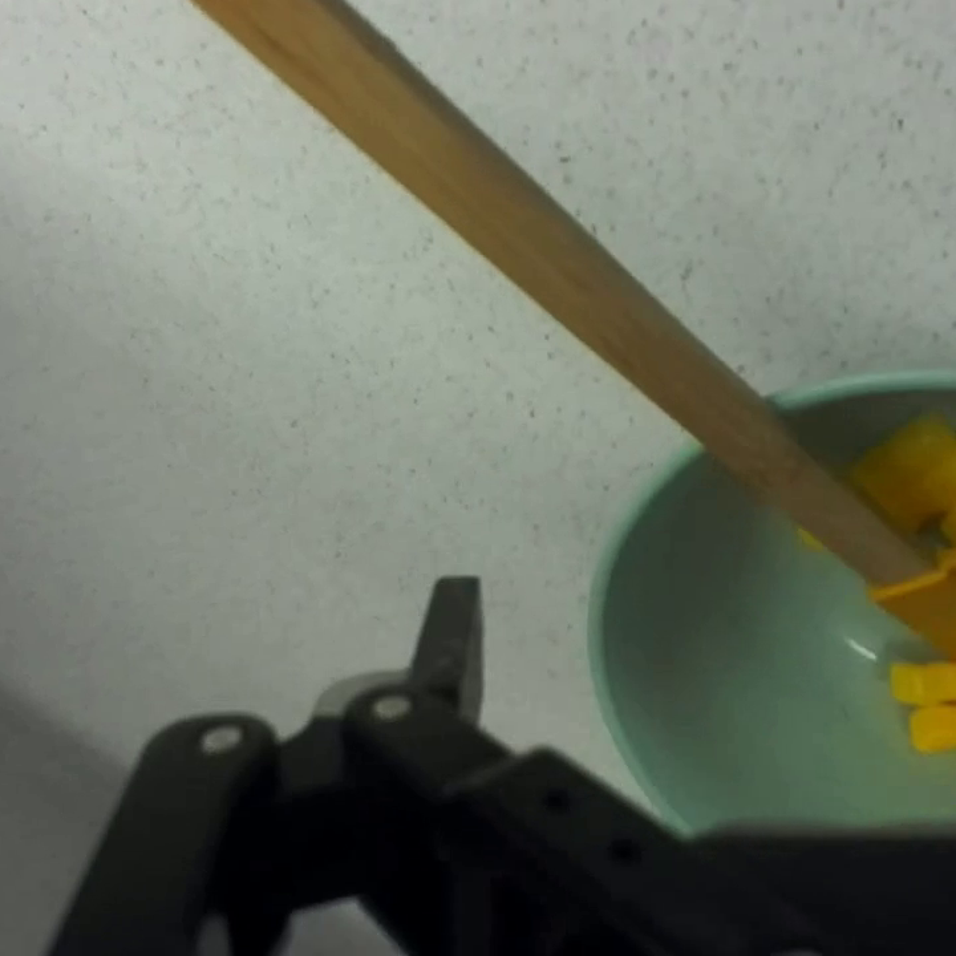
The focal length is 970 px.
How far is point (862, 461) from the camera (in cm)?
25.5
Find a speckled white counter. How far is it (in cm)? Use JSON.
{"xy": [227, 440], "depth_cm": 40.6}
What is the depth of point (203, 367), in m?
0.393
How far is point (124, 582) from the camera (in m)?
0.482
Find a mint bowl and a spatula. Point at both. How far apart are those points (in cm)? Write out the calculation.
Mint bowl: at (707, 705), depth ~ 26.9 cm
Spatula: at (652, 345), depth ~ 17.2 cm
Gap in the image plane ~ 9.0 cm
Depth gap = 26.9 - 17.2 = 9.7 cm
Total distance = sqrt(gap in the image plane**2 + depth gap**2) = sqrt(9.0**2 + 9.7**2) = 13.2 cm
